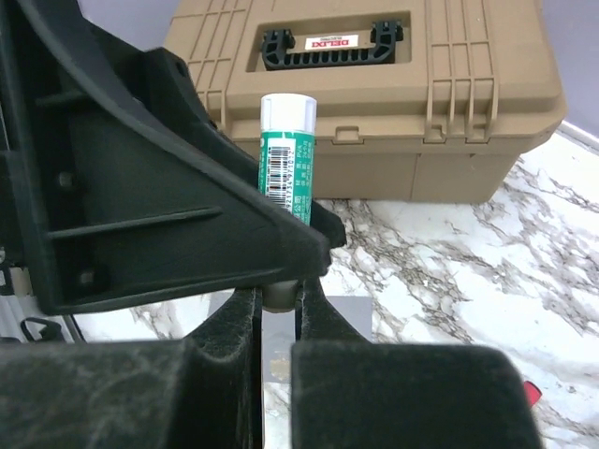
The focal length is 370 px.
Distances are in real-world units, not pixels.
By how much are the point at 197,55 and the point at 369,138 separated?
8.63 inches

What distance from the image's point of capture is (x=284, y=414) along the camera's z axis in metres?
0.431

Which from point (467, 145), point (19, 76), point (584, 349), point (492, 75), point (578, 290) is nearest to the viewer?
point (19, 76)

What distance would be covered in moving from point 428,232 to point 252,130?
0.274 meters

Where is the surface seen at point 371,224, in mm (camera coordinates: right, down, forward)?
(97, -3, 521)

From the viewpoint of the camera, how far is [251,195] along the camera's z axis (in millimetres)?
107

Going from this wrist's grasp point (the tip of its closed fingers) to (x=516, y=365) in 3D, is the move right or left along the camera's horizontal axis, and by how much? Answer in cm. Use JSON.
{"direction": "right", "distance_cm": 2.5}

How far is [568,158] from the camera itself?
0.512 metres

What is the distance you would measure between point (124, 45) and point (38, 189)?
0.085m

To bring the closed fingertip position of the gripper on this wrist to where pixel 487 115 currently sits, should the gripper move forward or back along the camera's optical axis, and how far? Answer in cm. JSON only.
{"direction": "forward", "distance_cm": 18.5}

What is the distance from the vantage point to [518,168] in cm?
51.8

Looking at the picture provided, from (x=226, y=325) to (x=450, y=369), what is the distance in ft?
0.212

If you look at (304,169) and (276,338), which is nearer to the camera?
(304,169)

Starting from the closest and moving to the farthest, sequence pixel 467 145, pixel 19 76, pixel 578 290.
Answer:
1. pixel 19 76
2. pixel 467 145
3. pixel 578 290

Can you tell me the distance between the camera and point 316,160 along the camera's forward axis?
445 mm

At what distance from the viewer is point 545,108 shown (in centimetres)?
32.7

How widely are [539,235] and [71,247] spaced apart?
0.523 metres

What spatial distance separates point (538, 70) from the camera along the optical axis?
31.9 cm

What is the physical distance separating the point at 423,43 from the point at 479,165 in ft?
0.481

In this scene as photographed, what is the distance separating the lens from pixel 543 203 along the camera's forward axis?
0.489 metres

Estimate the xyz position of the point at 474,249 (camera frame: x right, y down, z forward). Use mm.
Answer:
(226, 29, 478)

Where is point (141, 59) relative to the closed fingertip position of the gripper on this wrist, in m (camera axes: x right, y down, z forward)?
(-0.067, -0.096, 0.016)

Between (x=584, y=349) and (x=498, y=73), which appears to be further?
(x=584, y=349)

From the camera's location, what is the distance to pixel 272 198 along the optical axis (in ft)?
0.409

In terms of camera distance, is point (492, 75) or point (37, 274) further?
point (492, 75)

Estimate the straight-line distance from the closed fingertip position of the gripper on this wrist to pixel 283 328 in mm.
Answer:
345

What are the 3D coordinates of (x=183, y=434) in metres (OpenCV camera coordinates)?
(-0.014, 0.025, 0.044)
